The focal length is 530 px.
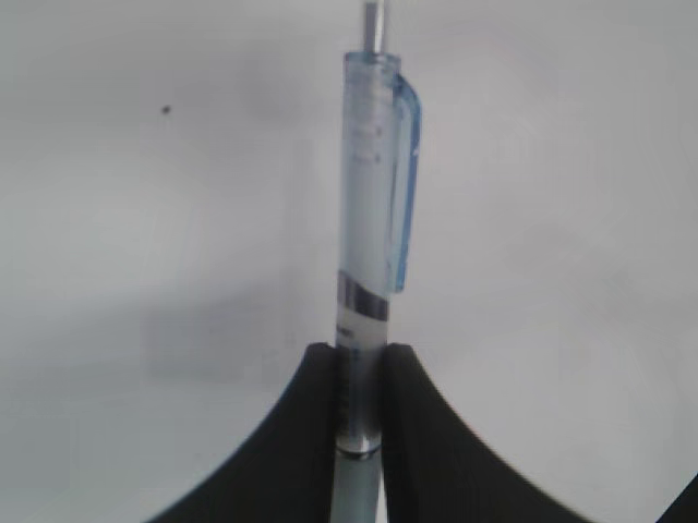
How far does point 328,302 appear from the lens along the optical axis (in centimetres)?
16.2

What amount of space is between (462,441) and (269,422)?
0.030 meters

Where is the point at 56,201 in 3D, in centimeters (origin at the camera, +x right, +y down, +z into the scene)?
(-7.6, -1.1, 14.0)

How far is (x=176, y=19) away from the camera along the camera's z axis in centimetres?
13.8

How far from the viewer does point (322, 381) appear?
9.8 cm

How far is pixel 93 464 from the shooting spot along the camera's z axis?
156 mm

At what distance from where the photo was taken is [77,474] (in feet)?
0.510

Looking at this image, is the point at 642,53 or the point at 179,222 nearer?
the point at 179,222

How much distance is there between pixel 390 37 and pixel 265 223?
0.063m

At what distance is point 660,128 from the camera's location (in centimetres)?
17.6

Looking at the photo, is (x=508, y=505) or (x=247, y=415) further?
(x=247, y=415)

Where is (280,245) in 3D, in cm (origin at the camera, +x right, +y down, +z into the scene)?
(-2.0, 0.1, 15.6)

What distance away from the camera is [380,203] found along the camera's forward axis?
10.5 centimetres

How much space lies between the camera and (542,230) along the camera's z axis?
174 millimetres

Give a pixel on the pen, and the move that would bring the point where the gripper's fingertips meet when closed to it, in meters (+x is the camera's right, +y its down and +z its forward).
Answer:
(364, 326), offset (0.001, -0.015, -0.012)

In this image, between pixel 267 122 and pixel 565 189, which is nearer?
pixel 267 122

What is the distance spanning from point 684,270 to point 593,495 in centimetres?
8.9
